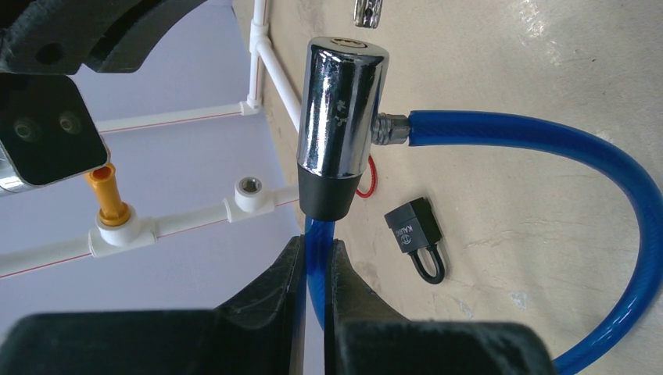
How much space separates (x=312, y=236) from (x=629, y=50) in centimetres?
19.7

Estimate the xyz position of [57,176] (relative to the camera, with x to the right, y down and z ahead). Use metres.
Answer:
(-0.108, -0.005, 0.129)

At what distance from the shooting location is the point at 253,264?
73.9 cm

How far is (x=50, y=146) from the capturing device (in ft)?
0.42

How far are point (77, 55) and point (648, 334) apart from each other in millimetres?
309

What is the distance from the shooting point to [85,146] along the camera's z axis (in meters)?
0.14

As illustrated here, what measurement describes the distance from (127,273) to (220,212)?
0.36 meters

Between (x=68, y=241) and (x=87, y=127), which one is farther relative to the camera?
(x=68, y=241)

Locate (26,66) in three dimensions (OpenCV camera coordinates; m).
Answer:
(-0.084, -0.034, 0.090)

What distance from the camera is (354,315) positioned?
7.1 centimetres

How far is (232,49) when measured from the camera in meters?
0.86

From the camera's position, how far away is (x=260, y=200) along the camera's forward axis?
43.1 cm

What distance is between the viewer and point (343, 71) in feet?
0.29

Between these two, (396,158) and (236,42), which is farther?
(236,42)

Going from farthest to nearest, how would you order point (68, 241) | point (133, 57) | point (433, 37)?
point (68, 241), point (433, 37), point (133, 57)

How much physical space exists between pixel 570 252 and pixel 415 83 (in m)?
0.20

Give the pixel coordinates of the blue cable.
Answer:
(547, 144)

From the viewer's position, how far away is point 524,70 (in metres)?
0.23
